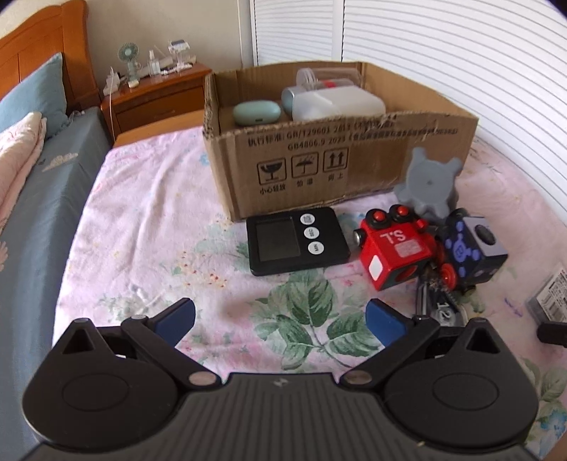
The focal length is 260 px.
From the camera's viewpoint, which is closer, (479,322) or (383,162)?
(479,322)

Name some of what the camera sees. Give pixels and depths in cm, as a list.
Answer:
- blocky red train (397, 254): 14.9 cm
- brown cardboard box (354, 163): 19.4 cm
- rubbery grey toy (427, 186): 14.7 cm
- black timer (296, 245): 18.3 cm

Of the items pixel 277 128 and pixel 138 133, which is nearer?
pixel 277 128

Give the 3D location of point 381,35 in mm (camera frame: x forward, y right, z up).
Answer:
(495, 259, 519)

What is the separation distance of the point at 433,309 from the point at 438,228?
0.197 ft

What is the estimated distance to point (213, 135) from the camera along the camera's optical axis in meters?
0.15

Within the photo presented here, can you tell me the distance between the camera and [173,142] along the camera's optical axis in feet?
1.03

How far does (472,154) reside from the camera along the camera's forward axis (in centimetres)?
28.2

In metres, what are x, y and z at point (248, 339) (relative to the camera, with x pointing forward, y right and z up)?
(0.147, -0.019, -0.060)

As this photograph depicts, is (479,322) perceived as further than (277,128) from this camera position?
No

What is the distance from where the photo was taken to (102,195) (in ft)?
0.82

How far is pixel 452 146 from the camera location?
202 millimetres

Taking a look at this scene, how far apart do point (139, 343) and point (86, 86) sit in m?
1.27

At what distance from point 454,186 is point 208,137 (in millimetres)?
160

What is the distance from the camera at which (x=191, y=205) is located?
22.9 cm

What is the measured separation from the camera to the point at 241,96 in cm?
35.0

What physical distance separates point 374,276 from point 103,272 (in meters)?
0.21

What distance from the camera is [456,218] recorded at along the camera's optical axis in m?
0.14
